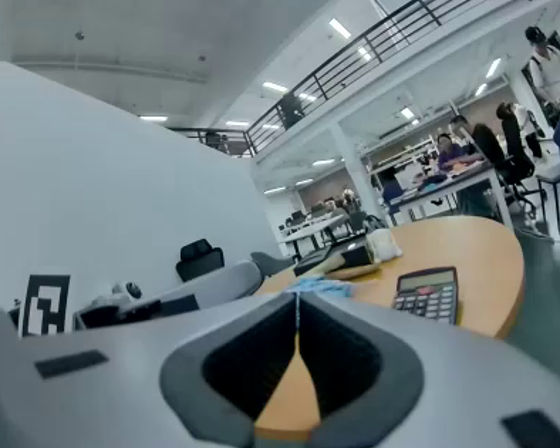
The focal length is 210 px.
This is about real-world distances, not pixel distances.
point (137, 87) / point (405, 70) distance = 210 inches.
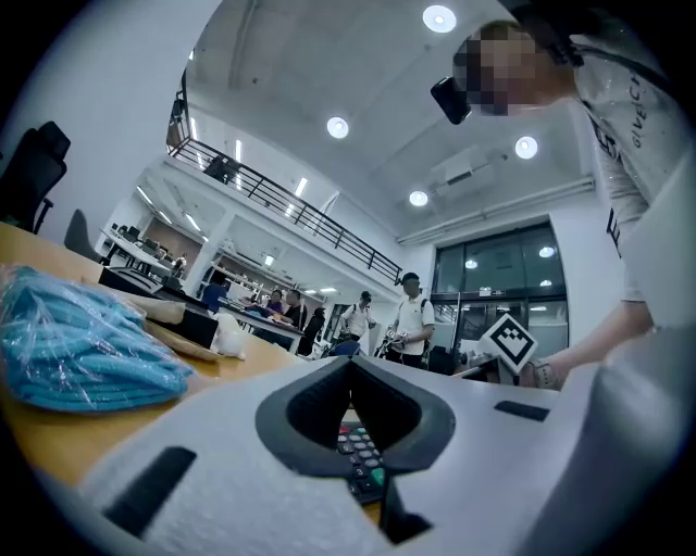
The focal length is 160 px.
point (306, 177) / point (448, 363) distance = 232 inches.
